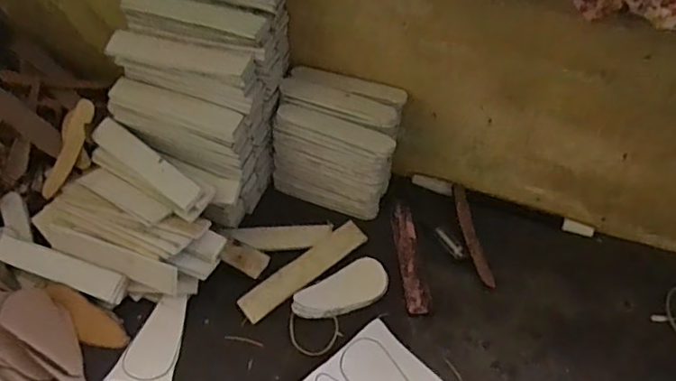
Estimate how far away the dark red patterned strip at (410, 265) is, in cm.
42.2
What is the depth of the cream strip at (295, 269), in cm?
40.8
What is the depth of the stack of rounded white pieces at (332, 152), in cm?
43.0
